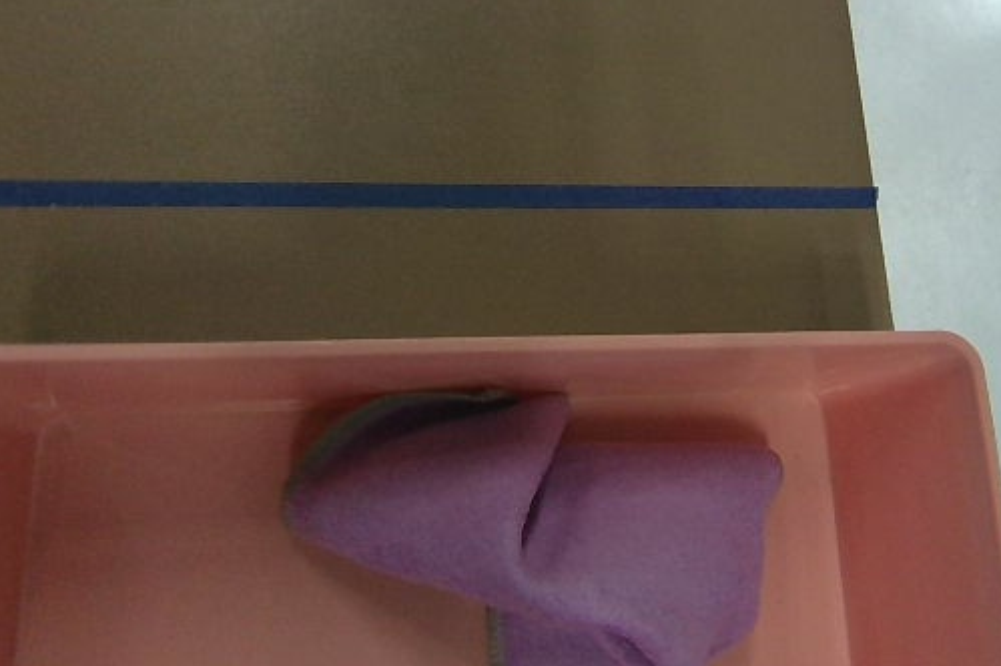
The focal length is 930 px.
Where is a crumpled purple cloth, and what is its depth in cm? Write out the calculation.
Position in the image: (568, 530)
Edge pixels: (286, 503), (758, 589)
Size in pixels = sqrt((758 - 286)^2 + (589 - 503)^2) = 480 px
True size: about 17.4 cm
Distance from the camera = focal length * true size / size in pixels = 930 * 17.4 / 480 = 33.7 cm
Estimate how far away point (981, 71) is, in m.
1.621
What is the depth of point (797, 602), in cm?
37.7
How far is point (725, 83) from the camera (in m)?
0.434
